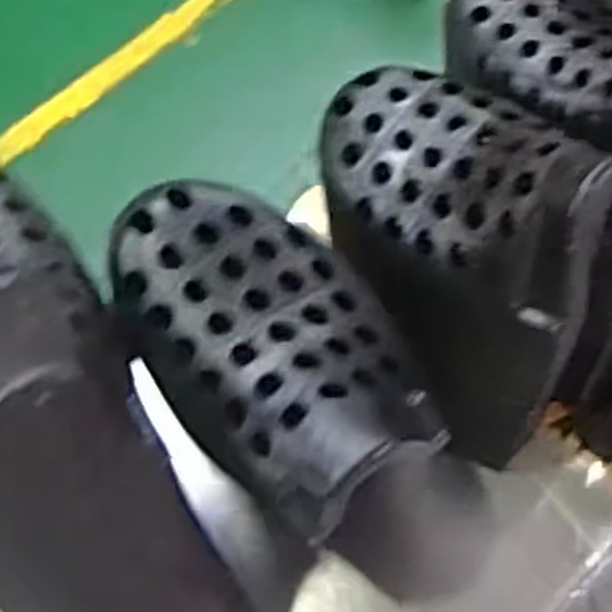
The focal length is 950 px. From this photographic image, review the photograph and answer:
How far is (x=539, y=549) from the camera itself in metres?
0.435

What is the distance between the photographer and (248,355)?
286 mm

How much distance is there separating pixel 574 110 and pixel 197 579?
0.222 m

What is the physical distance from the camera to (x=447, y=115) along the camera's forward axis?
0.347 metres

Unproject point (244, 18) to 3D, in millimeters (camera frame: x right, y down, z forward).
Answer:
(-39, -185, 629)

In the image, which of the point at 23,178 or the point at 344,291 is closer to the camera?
the point at 344,291

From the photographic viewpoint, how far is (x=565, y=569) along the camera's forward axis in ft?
1.404

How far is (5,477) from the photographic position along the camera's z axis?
0.829 feet

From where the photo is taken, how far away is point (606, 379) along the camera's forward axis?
1.387ft

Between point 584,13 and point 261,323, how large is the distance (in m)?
0.196

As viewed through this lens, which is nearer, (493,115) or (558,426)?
(493,115)

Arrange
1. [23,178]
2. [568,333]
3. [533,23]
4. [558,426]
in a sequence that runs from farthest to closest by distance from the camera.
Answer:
[23,178], [558,426], [533,23], [568,333]

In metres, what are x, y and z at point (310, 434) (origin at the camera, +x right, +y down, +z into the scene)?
(0.002, 0.036, 0.268)

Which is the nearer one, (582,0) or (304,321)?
(304,321)

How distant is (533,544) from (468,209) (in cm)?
18.7

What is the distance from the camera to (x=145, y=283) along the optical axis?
0.296 meters

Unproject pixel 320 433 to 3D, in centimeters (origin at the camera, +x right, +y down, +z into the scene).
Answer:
(0.4, 3.6, 26.7)

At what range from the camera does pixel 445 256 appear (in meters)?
0.339

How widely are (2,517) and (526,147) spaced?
20.1cm

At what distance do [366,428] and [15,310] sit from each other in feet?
0.331

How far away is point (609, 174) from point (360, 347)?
9.5 cm

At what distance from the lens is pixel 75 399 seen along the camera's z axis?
0.808 ft

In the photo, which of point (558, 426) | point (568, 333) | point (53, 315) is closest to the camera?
point (53, 315)
